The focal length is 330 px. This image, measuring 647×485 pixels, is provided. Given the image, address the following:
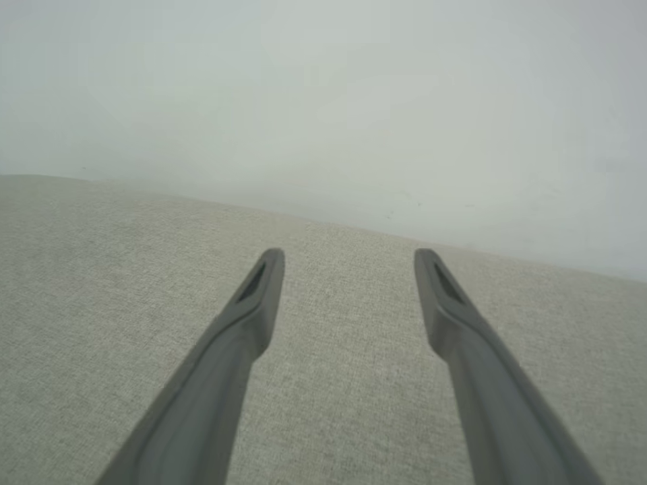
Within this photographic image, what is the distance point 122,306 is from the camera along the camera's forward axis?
251 millimetres

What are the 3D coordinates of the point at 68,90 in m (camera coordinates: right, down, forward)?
(-0.463, -0.276, 0.607)

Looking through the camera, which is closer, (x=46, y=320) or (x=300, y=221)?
(x=46, y=320)

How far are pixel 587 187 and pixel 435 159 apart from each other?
198 millimetres

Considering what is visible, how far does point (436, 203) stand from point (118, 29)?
0.553 m

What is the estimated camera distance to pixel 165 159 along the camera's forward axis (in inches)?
24.12

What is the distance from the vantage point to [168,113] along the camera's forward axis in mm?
558

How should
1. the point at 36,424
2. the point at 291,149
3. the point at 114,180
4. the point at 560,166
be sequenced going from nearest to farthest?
the point at 36,424 → the point at 560,166 → the point at 291,149 → the point at 114,180

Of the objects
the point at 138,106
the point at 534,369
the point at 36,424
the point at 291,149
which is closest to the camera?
the point at 36,424

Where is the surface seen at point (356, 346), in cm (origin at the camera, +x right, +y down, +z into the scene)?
(2.2, 6.9, 22.0)

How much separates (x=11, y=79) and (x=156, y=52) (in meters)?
0.375

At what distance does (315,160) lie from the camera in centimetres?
51.0

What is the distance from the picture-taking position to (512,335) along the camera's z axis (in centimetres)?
22.8

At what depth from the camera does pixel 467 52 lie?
0.373 metres

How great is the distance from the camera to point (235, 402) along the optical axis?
0.070m

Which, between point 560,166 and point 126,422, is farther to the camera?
point 560,166

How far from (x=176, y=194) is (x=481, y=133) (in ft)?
1.777

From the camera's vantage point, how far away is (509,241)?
471 millimetres

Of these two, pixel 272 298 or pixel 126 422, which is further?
pixel 126 422

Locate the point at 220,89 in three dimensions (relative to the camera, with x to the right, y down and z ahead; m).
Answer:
(-0.156, -0.233, 0.504)

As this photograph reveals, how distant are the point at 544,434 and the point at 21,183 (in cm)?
63.8

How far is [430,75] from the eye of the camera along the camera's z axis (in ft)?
1.307

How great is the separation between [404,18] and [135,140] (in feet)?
1.650
